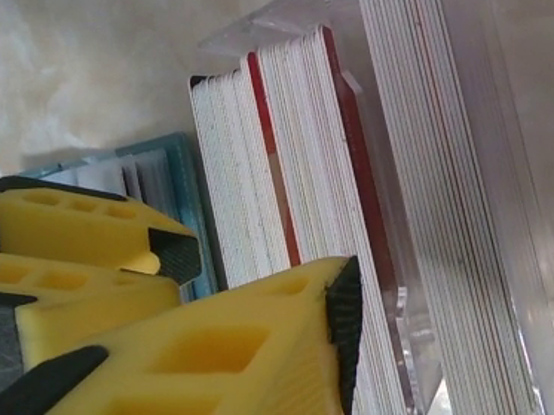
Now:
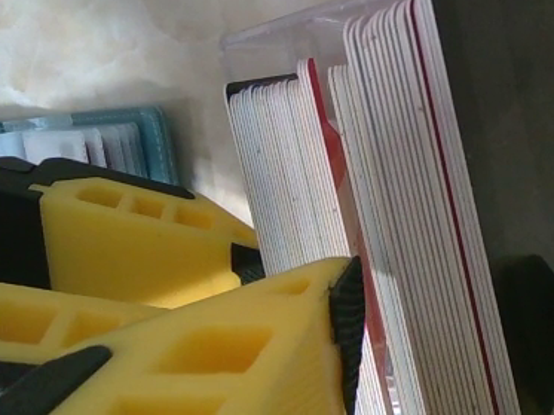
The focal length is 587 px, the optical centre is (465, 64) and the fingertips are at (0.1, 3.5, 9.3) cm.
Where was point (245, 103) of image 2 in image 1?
[204, 92]
